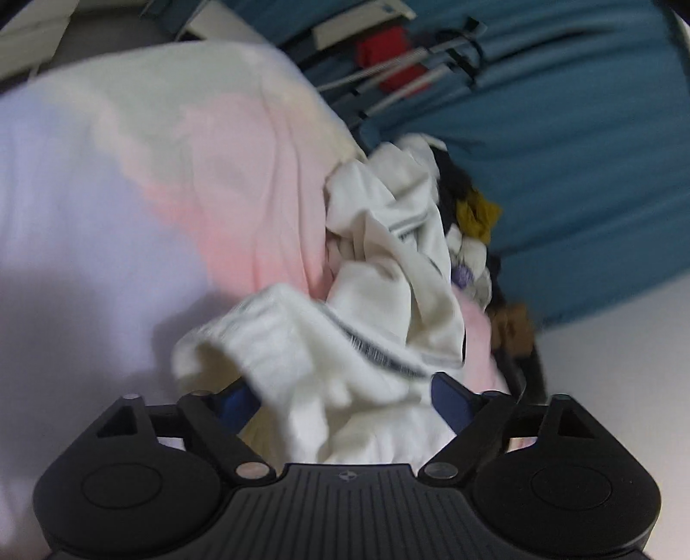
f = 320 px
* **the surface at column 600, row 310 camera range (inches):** 70.3
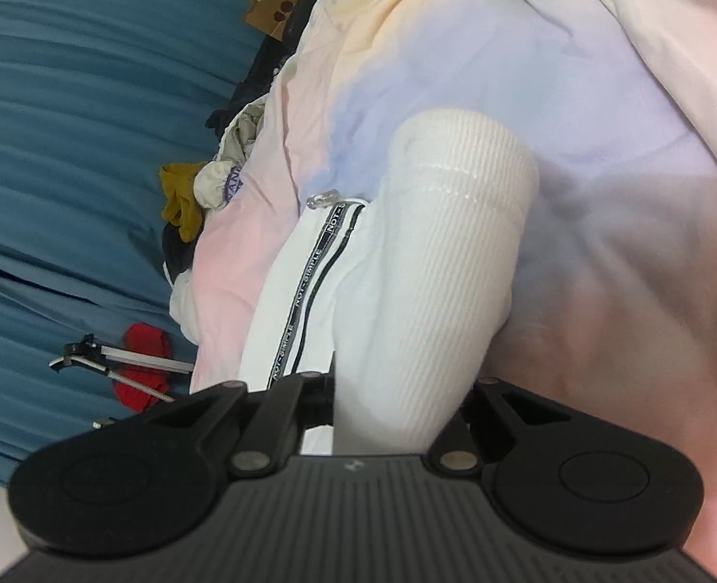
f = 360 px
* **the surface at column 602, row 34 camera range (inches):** 3.7
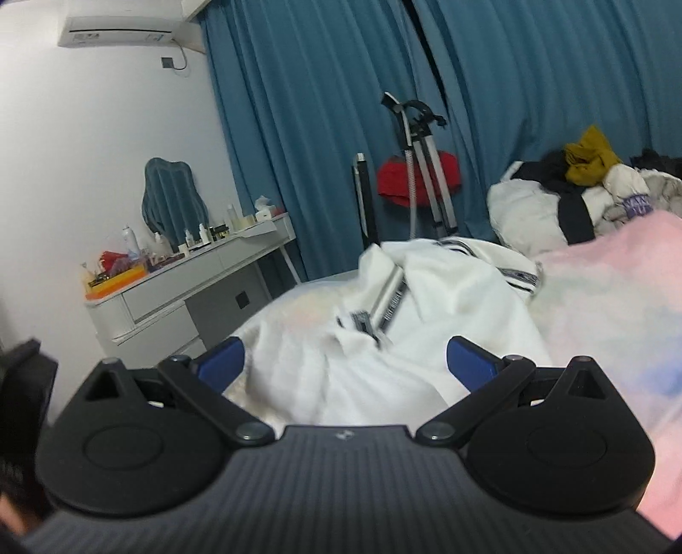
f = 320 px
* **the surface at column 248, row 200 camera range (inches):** 81.5
